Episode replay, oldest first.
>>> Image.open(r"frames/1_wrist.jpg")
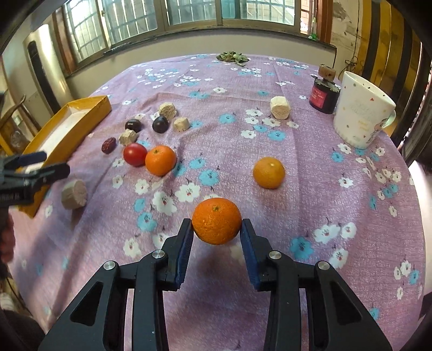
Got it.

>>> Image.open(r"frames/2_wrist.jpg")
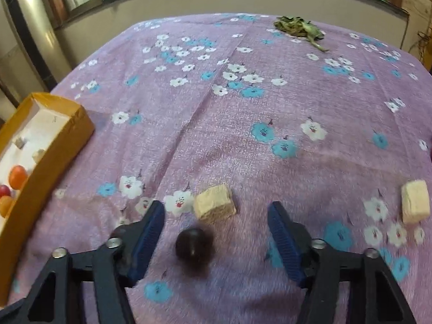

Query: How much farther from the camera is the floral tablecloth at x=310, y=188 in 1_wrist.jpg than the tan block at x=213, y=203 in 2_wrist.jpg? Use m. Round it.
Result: 0.04 m
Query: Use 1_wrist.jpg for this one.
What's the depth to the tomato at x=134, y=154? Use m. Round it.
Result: 0.18 m
